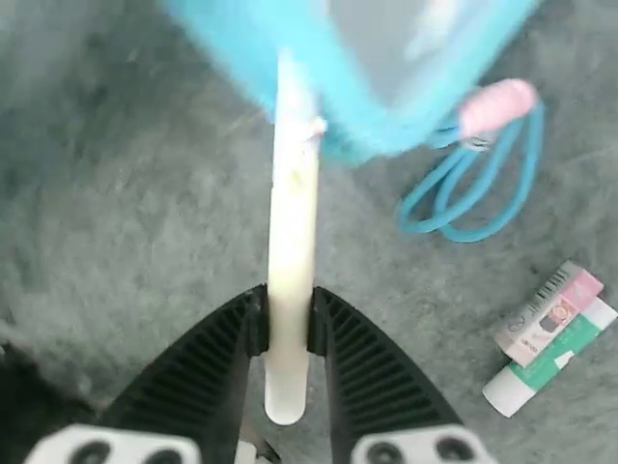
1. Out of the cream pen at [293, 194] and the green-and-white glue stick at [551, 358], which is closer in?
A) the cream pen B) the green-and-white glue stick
A
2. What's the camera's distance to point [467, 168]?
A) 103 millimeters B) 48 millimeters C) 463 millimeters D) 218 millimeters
D
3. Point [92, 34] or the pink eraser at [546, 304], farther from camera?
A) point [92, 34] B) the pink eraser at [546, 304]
B
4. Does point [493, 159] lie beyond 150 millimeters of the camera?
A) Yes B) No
A
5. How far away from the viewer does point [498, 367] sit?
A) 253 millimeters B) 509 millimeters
A
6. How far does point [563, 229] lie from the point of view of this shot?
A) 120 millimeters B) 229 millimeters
B
